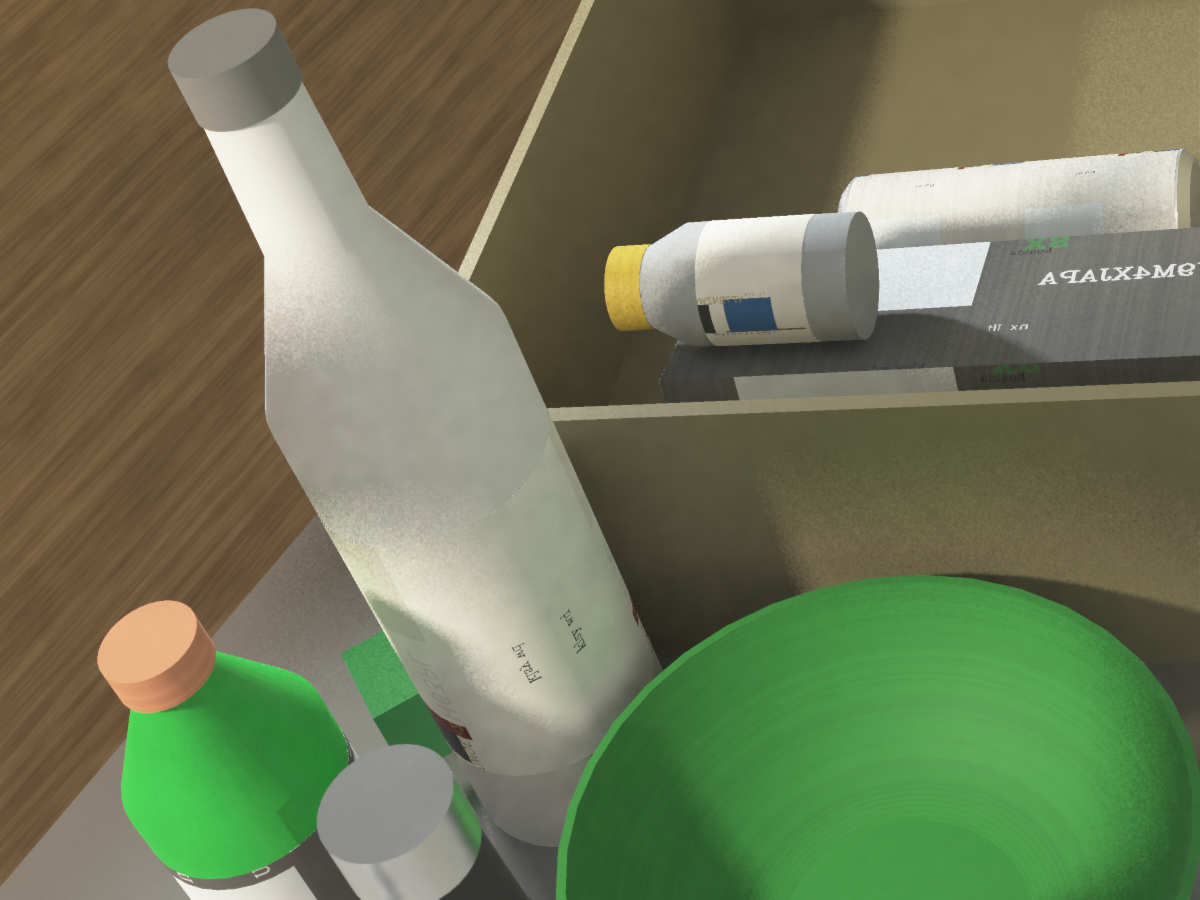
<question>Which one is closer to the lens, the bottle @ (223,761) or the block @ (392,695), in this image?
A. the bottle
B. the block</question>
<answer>A</answer>
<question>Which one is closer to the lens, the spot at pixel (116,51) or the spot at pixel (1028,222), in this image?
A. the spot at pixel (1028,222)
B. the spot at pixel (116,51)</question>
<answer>A</answer>
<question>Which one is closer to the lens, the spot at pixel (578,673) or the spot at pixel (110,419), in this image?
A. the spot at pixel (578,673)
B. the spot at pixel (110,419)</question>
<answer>A</answer>
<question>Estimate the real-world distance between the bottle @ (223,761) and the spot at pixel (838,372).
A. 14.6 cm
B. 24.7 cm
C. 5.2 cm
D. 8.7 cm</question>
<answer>B</answer>
